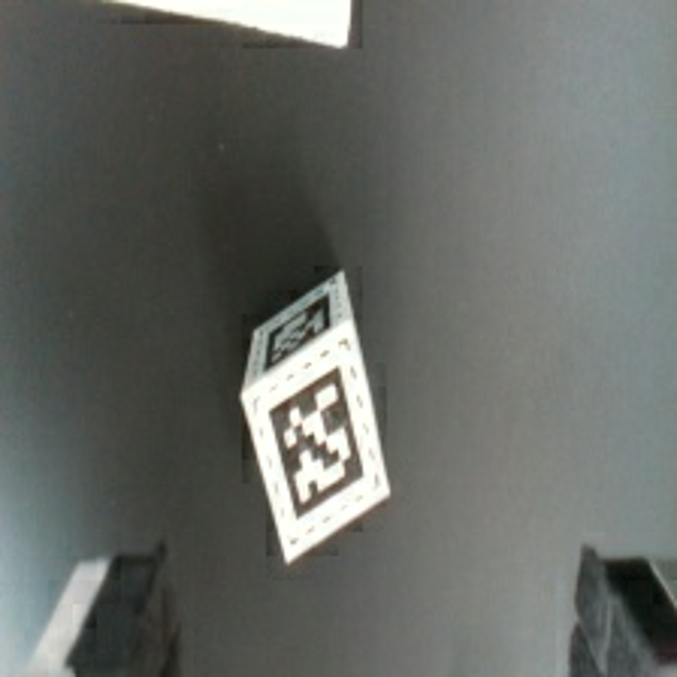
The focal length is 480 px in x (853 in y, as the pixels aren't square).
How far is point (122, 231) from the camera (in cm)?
14.3
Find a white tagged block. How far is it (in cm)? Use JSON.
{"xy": [306, 397], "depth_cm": 12.4}
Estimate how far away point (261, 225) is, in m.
0.145
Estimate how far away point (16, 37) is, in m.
0.132
